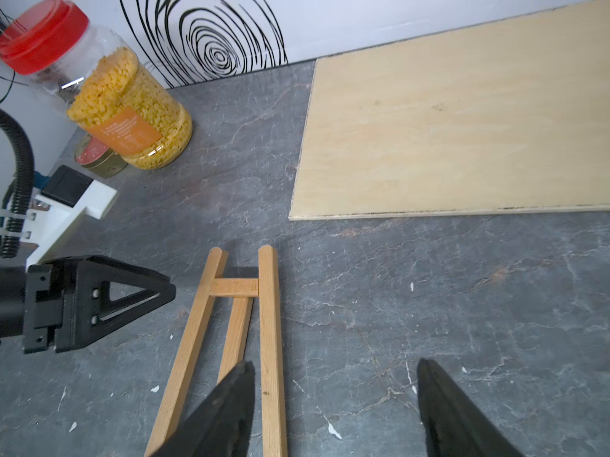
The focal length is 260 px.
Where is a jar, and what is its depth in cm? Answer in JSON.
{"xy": [85, 72], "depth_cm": 33.8}
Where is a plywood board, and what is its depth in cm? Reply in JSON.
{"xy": [543, 111], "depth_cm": 30.6}
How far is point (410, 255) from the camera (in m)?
0.289
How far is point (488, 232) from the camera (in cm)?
27.6
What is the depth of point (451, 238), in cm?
28.4
